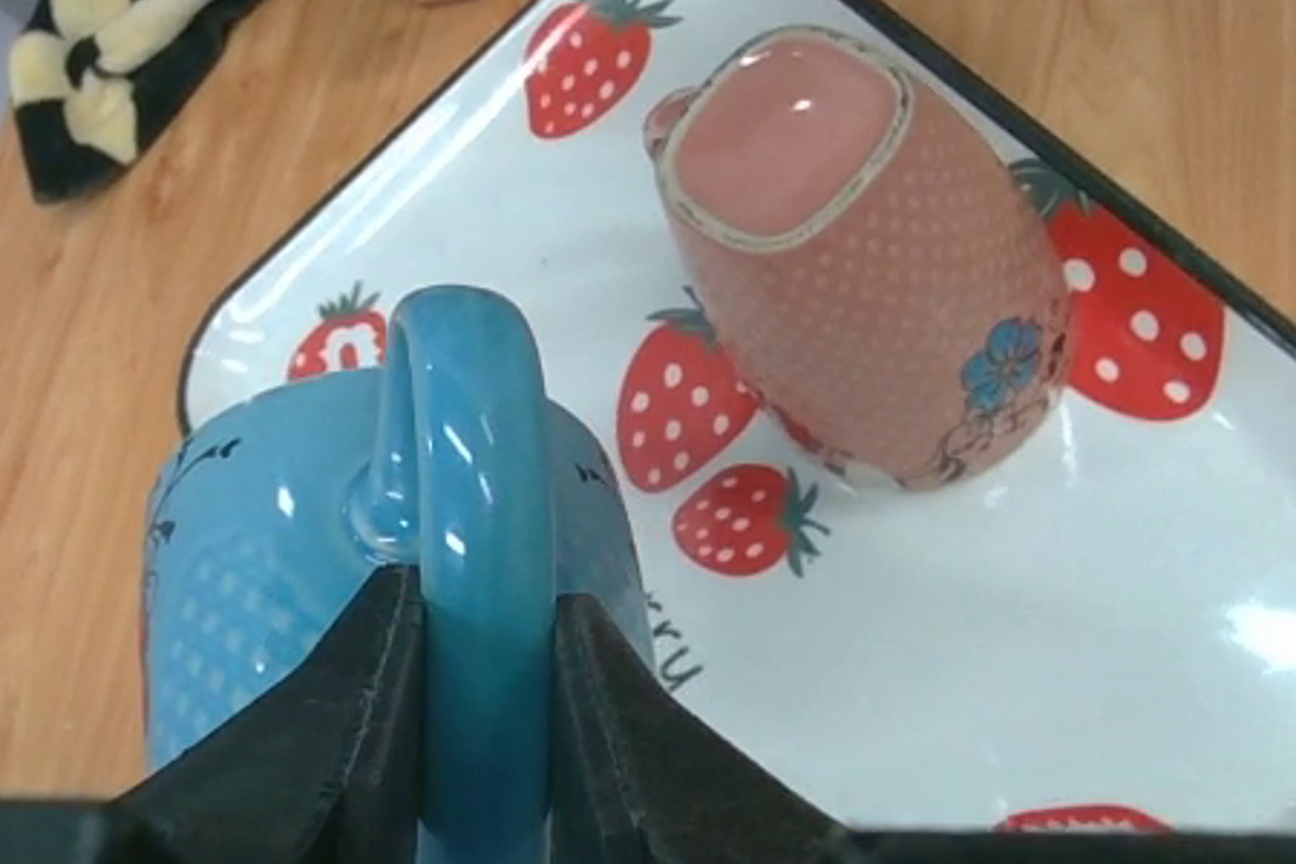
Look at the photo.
Tell me the distance from the camera to the strawberry tray at [1228, 620]. ~27.1 centimetres.
Checking: how far is the blue mug at [447, 468] from my camera right now? ~13.3 centimetres.
Does the pink mug at [862, 240] fit in 10 centimetres of space side to side? Reply YES or NO. YES.
